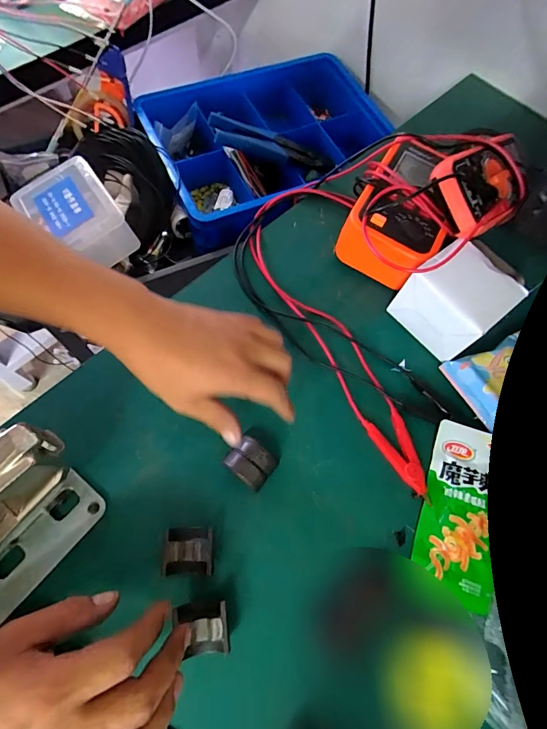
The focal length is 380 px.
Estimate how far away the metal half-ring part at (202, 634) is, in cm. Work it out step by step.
Edges: (200, 601), (200, 655)
Physical size ≈ 4.1 cm
Size in the image = 655 − 601 = 54 px
Distance = focal length × physical size / size in the image = 380 × 4.1 / 54 = 28.9 cm
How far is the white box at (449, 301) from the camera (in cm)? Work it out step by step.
Edges: (415, 339), (503, 260)
Physical size ≈ 12.0 cm
Size in the image = √((503 − 415)² + (339 − 260)²) = 118 px
Distance = focal length × physical size / size in the image = 380 × 12.0 / 118 = 38.6 cm
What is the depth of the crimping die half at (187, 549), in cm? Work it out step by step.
Edges: (162, 552), (213, 552)
Physical size ≈ 4.2 cm
Size in the image = 213 − 162 = 51 px
Distance = focal length × physical size / size in the image = 380 × 4.2 / 51 = 31.3 cm
